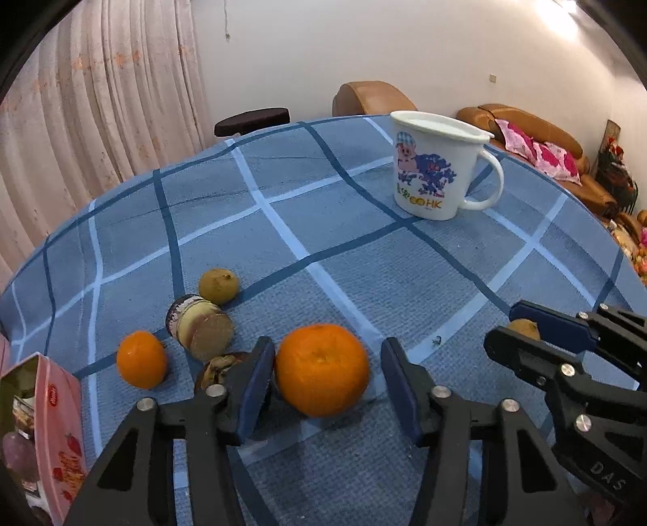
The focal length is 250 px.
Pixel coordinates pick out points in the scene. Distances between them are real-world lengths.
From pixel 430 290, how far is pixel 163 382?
0.20m

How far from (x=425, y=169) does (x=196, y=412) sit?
0.23 meters

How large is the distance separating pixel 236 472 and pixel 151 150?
1802 mm

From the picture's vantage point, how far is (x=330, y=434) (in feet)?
0.36

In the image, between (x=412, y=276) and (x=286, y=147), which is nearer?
(x=412, y=276)

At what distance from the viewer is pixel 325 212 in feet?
0.79

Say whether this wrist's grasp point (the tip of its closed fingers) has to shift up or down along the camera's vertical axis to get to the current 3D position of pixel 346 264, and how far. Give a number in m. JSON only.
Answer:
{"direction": "up", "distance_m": 0.046}

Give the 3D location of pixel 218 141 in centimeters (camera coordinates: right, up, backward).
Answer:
(-106.3, 135.5, -201.5)

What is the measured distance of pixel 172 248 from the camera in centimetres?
21.8

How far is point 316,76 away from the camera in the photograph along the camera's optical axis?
1.71 meters

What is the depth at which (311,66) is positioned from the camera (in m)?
1.63

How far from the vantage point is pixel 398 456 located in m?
0.10

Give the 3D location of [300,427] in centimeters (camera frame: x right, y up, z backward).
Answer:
(-1.3, -7.7, -11.3)

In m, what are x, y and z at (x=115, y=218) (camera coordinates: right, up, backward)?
(-0.252, 0.073, -0.211)

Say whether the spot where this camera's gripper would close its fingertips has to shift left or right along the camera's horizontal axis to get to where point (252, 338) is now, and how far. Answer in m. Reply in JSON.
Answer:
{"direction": "left", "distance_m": 0.047}

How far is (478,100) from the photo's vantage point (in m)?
1.74

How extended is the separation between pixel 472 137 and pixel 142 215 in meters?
0.34

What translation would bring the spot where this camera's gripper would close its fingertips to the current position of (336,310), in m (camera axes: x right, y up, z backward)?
(0.007, 0.014, -0.029)

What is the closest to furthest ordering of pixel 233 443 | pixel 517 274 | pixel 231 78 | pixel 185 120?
pixel 233 443 < pixel 517 274 < pixel 185 120 < pixel 231 78

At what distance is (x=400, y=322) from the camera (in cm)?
15.3

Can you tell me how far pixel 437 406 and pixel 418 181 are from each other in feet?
0.65

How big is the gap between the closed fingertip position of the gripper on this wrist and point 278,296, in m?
0.06

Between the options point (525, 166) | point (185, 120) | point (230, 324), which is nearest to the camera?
point (230, 324)

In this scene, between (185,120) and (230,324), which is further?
(185,120)

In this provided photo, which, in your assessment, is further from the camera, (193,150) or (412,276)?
(193,150)

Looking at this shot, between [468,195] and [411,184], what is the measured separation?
9.4 cm

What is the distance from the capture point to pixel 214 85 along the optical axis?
63.78 inches
